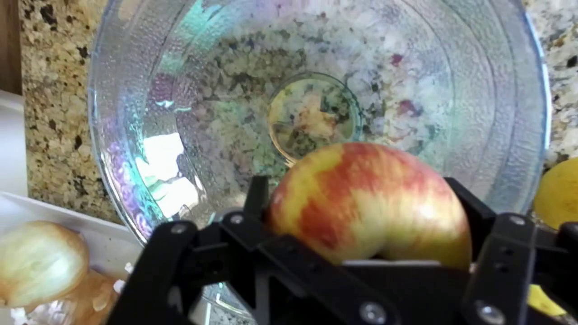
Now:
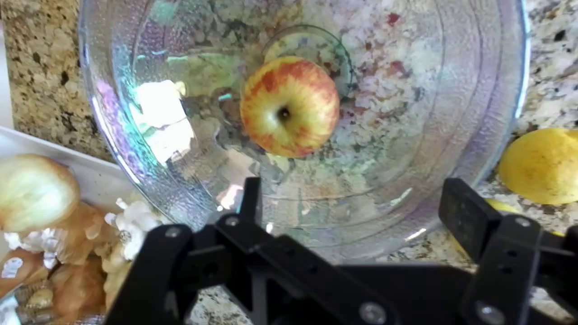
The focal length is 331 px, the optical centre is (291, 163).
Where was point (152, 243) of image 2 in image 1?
on the gripper
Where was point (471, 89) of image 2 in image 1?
[490, 119]
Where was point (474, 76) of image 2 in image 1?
[491, 106]
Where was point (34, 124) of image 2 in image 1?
[47, 190]
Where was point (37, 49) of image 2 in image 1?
[53, 116]
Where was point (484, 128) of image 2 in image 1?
[512, 159]
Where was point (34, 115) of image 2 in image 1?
[48, 181]
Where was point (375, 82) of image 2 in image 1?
[385, 123]
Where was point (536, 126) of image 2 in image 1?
[566, 156]
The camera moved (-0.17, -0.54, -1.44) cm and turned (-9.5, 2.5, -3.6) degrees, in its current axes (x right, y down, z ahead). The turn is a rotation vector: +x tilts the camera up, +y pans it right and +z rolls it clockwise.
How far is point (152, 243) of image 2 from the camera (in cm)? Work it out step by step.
In image 1: it moves with the camera, so can't triangulate
Depth by eye: about 10.1 cm
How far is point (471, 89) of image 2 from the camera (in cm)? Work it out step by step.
In image 1: (490, 119)
Lens distortion: small
With the camera's turn undone = (490, 119) rotated by (9.5, -2.5, 3.6) degrees = (481, 76)
Parallax in y = 76 - 89 = -13 px
Pixels from centre = 76 - 163 = -87 px
Depth = (focal length * move down - pixels from centre * move ahead) / parallax = (331 * (-0.54) - (-87) * (-1.44)) / (-13) = (-178.74 - 125.28) / (-13) = -304.02 / (-13) = 23.4 cm
